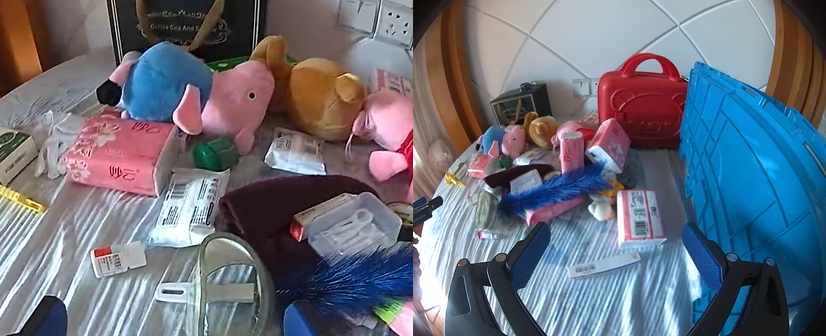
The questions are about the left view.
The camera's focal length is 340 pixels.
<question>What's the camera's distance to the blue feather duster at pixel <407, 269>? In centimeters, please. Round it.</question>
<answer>Close to 24 cm.</answer>
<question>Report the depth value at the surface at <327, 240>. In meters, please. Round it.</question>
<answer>That's 0.30 m.</answer>
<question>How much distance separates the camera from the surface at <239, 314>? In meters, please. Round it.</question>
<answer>The depth is 0.28 m.</answer>
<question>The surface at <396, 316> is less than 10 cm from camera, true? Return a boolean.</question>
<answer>false</answer>
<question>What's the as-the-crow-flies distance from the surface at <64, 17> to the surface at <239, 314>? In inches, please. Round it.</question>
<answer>About 28 in, straight-line.</answer>
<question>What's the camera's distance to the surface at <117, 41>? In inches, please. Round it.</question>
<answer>Around 23 in.</answer>
